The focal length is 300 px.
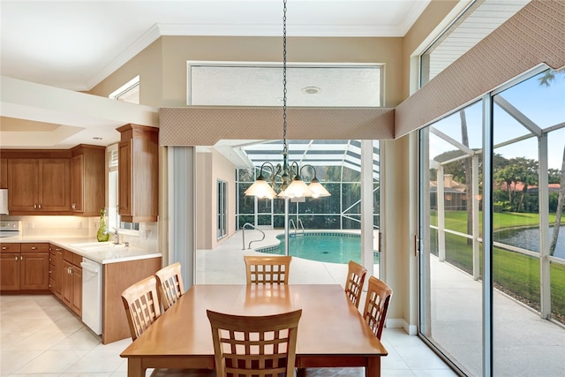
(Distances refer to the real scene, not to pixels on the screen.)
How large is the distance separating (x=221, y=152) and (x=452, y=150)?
2.52 m

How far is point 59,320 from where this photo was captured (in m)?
3.72

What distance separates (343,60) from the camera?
11.7 ft

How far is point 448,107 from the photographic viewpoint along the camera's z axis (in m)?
2.41

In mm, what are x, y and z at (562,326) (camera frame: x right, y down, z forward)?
(1846, 907, 1980)

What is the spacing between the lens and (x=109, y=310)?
3160mm

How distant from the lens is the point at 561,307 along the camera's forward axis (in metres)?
1.94

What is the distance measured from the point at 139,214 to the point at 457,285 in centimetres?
332

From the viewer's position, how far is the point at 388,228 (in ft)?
11.6

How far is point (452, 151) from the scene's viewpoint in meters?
2.78

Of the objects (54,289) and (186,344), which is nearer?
(186,344)

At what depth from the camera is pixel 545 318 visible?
2.07 meters

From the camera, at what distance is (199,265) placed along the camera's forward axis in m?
3.63

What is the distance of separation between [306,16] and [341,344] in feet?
10.6

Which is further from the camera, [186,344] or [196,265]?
[196,265]

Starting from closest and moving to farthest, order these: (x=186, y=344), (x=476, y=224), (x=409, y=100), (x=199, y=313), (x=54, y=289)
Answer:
(x=186, y=344)
(x=199, y=313)
(x=476, y=224)
(x=409, y=100)
(x=54, y=289)

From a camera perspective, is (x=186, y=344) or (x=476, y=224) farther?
(x=476, y=224)

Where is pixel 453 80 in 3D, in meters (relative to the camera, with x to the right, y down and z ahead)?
(1.34, -0.84, 2.36)

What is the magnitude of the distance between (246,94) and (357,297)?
2529 millimetres

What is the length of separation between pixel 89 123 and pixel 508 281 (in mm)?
4132

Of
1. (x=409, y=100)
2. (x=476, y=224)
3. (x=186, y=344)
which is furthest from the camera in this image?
(x=409, y=100)

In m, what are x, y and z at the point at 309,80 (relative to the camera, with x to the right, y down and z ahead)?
(0.32, -1.29, 3.60)

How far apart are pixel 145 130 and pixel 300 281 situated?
262 cm
